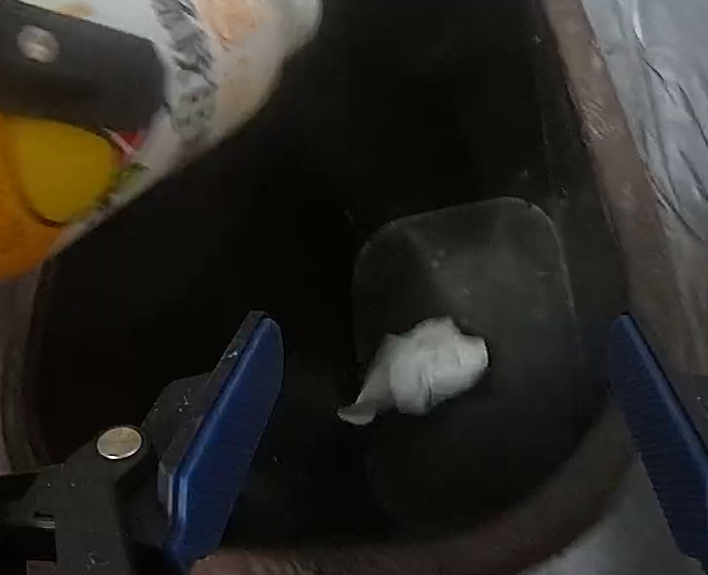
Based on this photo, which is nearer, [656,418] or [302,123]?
[656,418]

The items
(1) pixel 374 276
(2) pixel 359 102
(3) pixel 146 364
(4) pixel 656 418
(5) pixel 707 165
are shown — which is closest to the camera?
(4) pixel 656 418

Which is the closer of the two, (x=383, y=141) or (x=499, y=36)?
(x=499, y=36)

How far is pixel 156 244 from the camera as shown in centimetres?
28.1

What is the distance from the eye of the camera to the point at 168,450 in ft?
0.273

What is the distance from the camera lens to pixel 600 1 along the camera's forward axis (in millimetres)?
243

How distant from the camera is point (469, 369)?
397 mm

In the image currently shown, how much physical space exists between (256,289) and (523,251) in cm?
18.0

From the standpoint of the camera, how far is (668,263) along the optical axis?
0.388ft

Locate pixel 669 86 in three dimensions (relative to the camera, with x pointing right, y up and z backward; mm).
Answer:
(120, 74, -202)

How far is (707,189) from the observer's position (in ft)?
0.669

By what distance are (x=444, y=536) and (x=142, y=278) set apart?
0.188 meters

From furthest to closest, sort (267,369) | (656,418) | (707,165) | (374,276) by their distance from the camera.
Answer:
(374,276), (707,165), (267,369), (656,418)

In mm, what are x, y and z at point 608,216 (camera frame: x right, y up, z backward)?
(57, 15, -130)

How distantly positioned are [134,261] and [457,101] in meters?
0.198

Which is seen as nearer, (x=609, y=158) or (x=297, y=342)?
(x=609, y=158)

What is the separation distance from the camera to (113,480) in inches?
2.92

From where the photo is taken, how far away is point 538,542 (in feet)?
0.396

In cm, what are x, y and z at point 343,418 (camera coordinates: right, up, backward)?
(-0.9, -8.8, -40.7)

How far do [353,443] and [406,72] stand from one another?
24.0cm

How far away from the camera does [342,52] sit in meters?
0.310

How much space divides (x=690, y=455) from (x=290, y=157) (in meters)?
0.333

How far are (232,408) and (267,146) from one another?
28.7 centimetres
